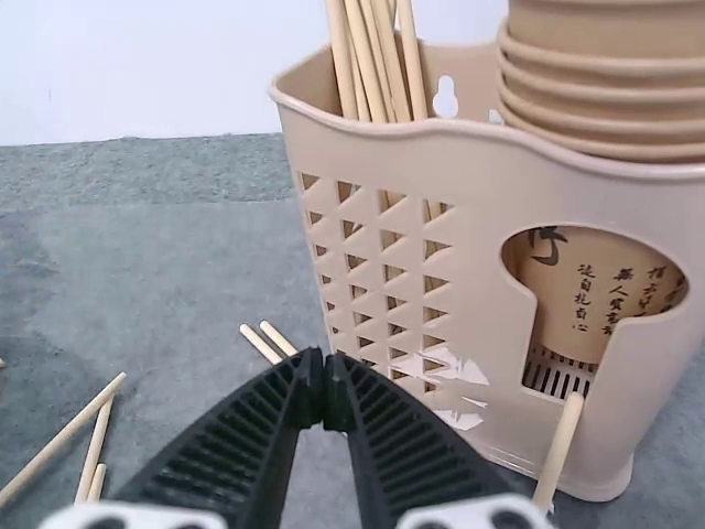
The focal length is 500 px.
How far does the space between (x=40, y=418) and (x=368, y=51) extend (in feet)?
0.840

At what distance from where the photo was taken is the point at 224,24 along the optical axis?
425 millimetres

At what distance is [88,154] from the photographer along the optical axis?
490 millimetres

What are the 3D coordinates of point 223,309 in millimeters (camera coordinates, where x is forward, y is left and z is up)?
(316, 90, -28)

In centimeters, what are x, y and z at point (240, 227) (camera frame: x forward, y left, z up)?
(37.5, 9.3, 2.8)

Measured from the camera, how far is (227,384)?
0.898 ft

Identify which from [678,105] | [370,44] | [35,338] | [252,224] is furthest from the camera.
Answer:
[252,224]

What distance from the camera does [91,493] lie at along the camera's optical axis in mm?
235

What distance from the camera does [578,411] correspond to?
0.557 ft

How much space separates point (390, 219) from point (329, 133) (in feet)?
0.105

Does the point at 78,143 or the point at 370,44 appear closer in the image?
the point at 370,44

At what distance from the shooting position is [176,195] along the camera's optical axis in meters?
0.418

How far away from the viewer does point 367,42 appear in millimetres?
170

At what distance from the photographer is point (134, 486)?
0.263ft

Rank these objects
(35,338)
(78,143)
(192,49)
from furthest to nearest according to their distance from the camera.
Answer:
(78,143) → (192,49) → (35,338)

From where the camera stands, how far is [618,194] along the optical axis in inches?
4.53

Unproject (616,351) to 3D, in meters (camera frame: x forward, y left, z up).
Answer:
(0.150, -0.075, -0.026)

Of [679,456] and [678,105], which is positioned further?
[679,456]

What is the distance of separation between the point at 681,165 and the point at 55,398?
310mm

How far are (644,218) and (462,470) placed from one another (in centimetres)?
7.4

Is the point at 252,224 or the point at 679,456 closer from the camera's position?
the point at 679,456

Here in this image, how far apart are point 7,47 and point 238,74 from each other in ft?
0.734

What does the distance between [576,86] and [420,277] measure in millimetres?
78
